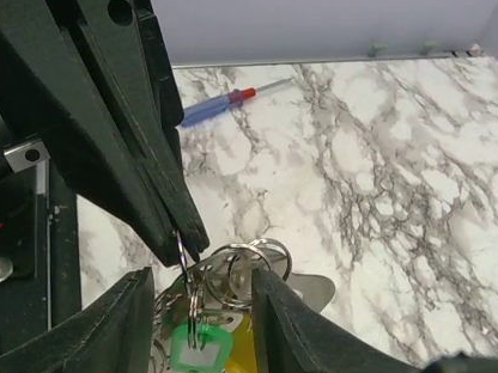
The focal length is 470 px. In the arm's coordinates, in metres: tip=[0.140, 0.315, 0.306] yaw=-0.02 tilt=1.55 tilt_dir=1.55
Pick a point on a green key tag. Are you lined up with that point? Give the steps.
Green key tag: at (206, 360)
Spot straight below the gripper: (199, 288)
Offset right in the picture ≈ 0.004 m
Offset up in the picture ≈ -0.016 m
Picture right, in the arm's axes = (cos(yaw), sin(yaw)) = (cos(-0.02), sin(-0.02)) = (1.000, -0.020)
Picture up, in the arm's axes = (-sin(yaw), cos(yaw)) = (0.020, 1.000)
Move = offset right · picture right + offset up · picture up = 0.004 · (1.000, -0.020) + (-0.016) · (0.020, 1.000) = (0.004, -0.016) m
Target = tip + move = (0.140, 0.315) + (0.004, -0.016) = (0.144, 0.299) m
Distance to move = √(0.004² + (-0.016)²) = 0.016 m
Lined up (within 0.02 m)? 0.016 < 0.02, so yes
